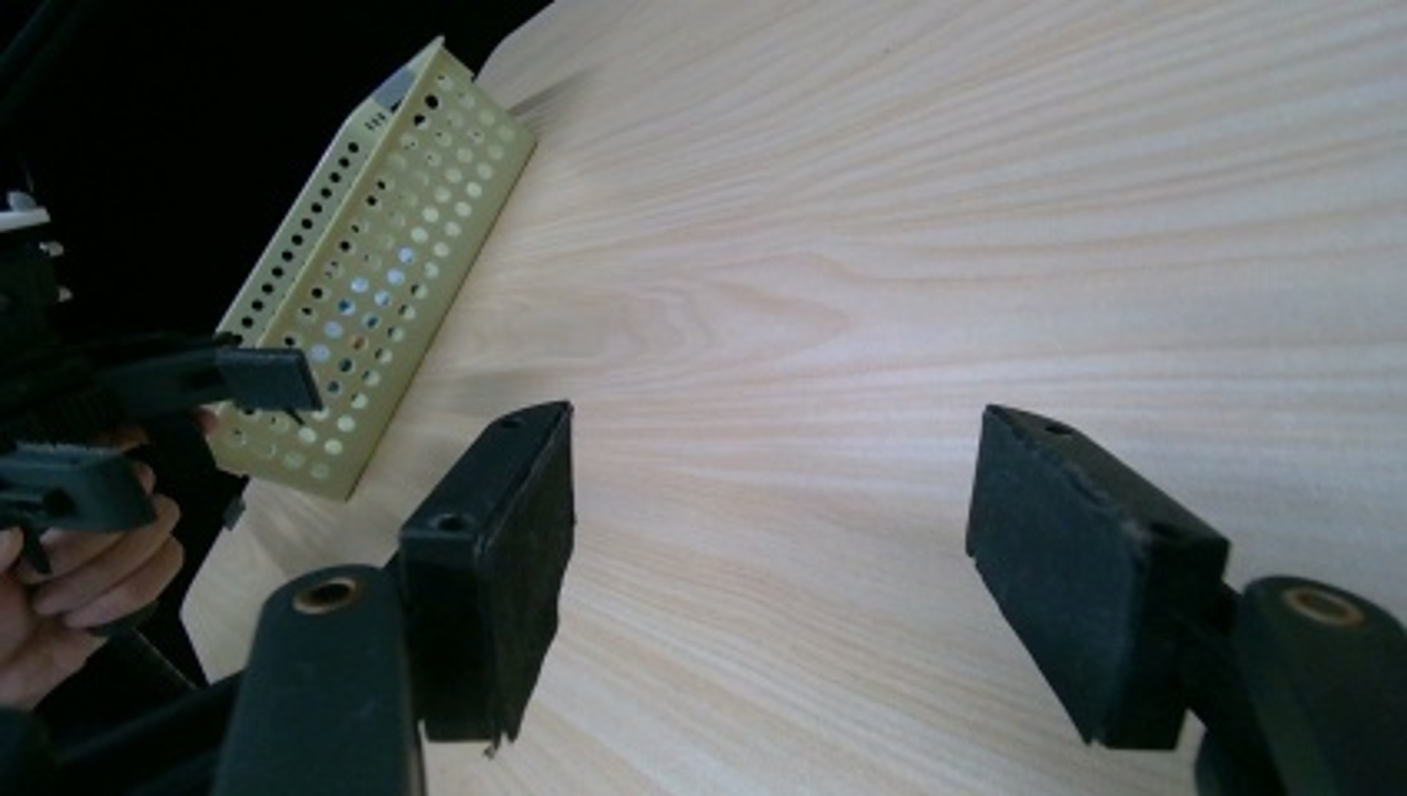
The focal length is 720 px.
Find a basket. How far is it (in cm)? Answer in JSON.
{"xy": [353, 280], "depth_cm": 41.5}
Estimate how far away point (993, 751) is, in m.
0.130
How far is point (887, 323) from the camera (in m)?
0.196
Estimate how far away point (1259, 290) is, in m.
0.134
